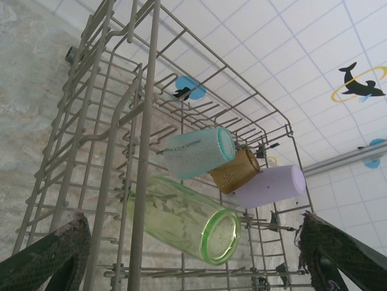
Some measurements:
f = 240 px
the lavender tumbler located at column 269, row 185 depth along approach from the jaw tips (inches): 12.5
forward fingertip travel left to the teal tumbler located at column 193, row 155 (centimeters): 24.9
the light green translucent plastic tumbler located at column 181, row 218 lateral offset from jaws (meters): left 0.014
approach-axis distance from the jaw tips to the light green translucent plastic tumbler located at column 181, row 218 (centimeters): 12.9
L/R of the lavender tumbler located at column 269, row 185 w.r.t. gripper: right
